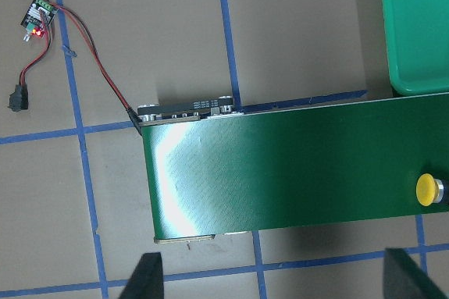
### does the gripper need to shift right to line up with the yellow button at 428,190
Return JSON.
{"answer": true}

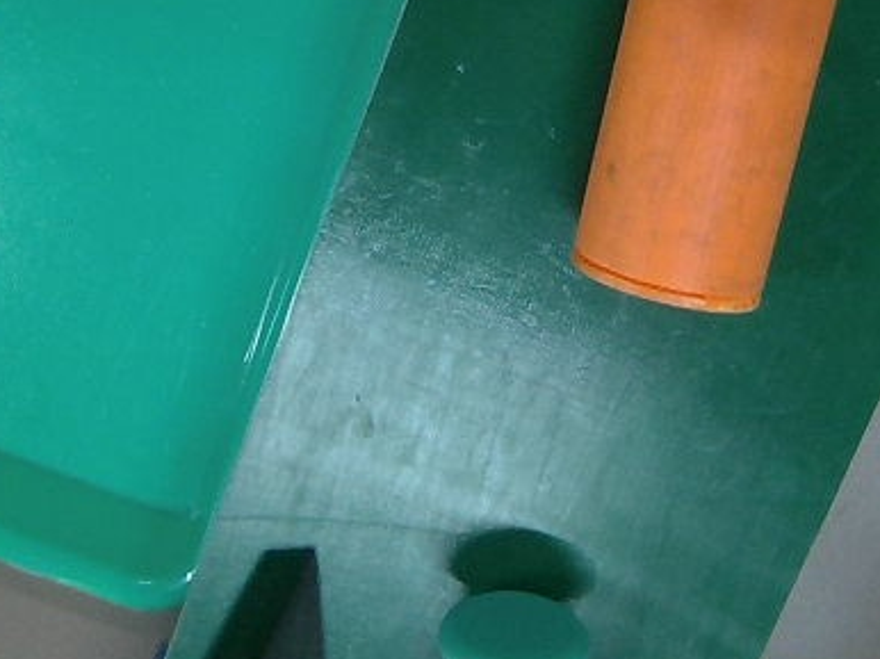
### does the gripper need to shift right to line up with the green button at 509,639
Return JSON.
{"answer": false}

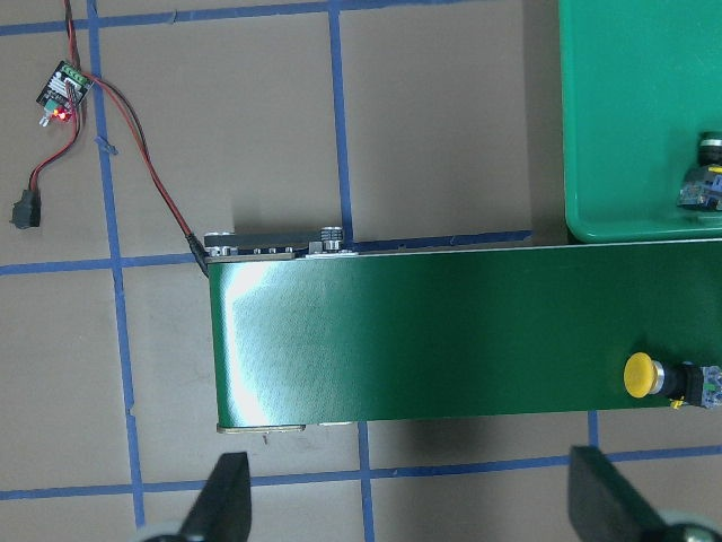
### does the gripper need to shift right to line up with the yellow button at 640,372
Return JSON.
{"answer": true}

